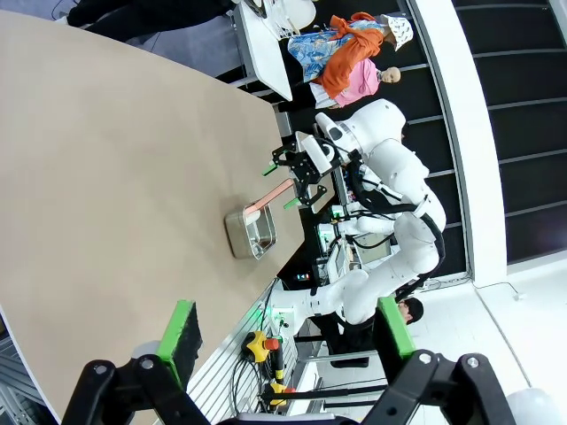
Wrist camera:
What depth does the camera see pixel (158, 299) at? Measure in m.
roughly 0.468m
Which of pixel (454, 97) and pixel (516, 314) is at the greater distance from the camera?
pixel (454, 97)
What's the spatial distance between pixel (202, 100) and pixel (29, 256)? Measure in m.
roughly 0.557m
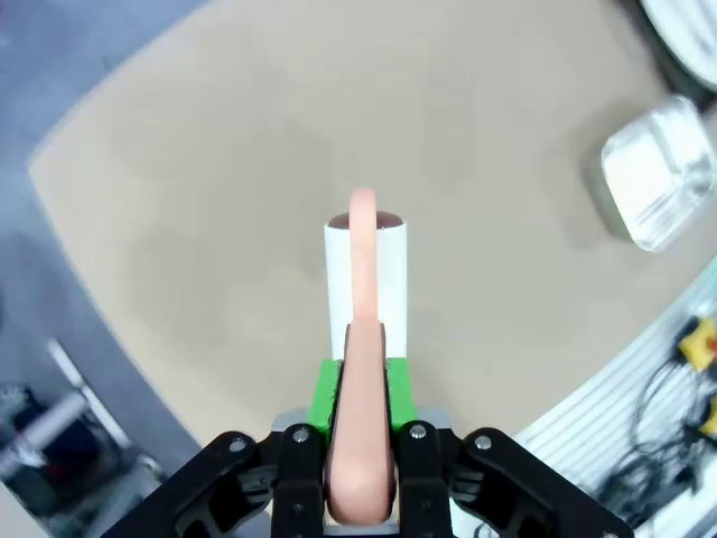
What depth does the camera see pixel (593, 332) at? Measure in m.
roughly 0.421m
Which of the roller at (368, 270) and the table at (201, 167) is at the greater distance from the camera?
the table
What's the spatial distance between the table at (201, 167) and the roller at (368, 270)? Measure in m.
roughly 0.277m
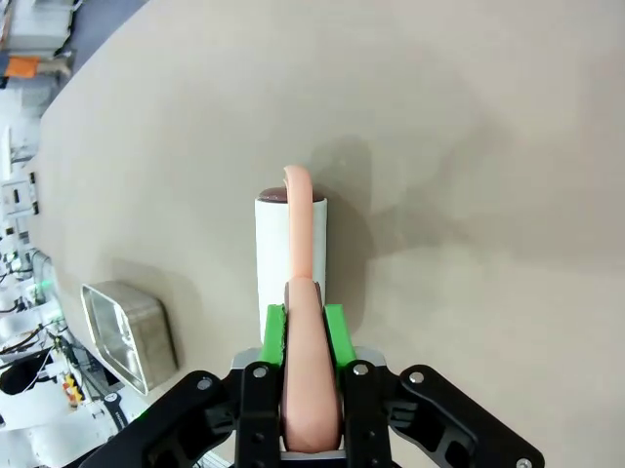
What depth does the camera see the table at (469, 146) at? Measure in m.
roughly 0.175m
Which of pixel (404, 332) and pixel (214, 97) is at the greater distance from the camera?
pixel (214, 97)
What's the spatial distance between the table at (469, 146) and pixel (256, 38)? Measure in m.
roughly 0.180m
